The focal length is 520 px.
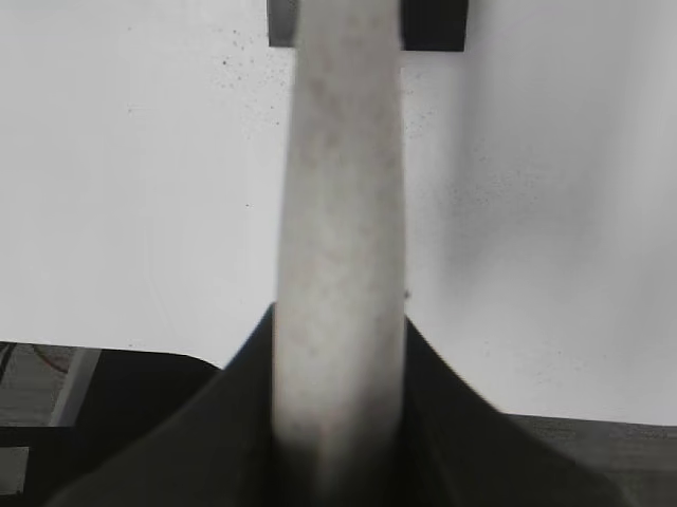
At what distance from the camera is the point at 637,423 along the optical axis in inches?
10.97

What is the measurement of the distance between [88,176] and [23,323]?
100 mm

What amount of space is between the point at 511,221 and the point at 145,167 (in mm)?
169

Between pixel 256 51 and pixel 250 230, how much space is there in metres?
0.082

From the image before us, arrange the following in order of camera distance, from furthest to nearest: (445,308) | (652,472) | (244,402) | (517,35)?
(652,472) > (445,308) > (517,35) > (244,402)

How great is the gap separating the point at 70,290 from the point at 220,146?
0.382 feet

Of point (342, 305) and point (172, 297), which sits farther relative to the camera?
point (172, 297)

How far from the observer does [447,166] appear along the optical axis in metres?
0.228

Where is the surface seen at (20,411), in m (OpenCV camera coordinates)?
(-0.752, 0.417, 1.228)

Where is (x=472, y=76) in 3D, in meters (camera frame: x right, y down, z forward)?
(0.054, -0.064, 0.212)

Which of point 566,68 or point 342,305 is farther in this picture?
point 566,68

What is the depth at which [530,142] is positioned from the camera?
0.221 metres

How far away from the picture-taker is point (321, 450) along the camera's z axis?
0.082m

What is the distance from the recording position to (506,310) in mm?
256

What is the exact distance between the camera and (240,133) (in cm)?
22.9

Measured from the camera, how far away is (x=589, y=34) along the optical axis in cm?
20.2

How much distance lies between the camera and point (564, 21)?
20.1cm

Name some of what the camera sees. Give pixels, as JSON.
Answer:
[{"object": "handle", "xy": [339, 211]}]
